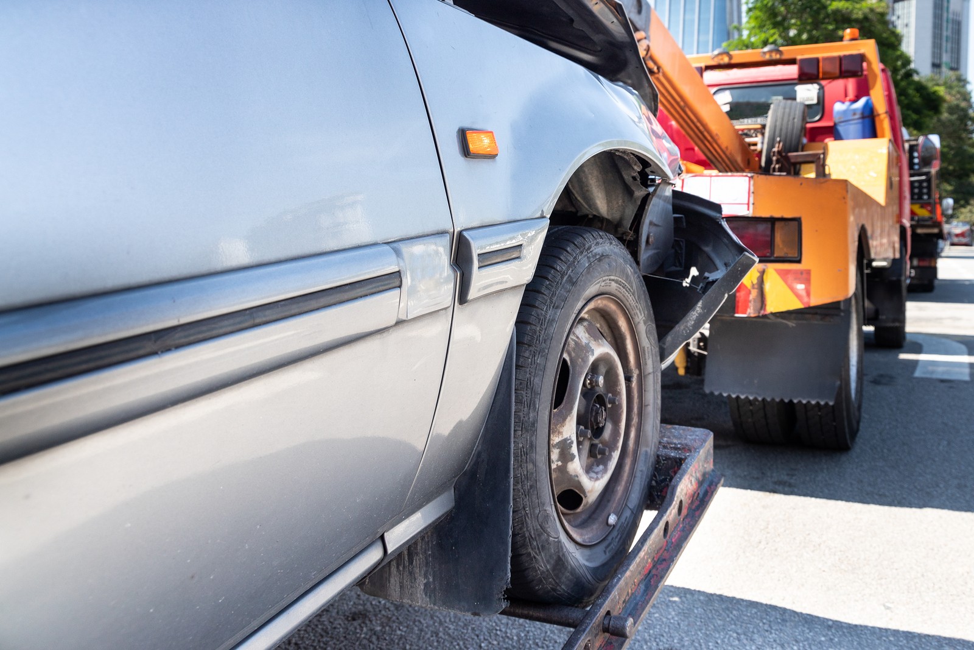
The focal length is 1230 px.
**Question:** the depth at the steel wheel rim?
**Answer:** 6.0 feet

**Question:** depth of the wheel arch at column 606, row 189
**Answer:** 6.5 feet

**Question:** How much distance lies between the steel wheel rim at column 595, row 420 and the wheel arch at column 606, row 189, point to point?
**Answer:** 1.3 feet

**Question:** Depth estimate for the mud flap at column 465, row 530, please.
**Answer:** 5.3 feet

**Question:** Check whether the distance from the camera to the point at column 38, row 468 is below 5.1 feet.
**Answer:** yes

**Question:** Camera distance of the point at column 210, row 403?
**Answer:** 3.9 feet

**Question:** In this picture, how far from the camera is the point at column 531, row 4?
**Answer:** 6.2 feet

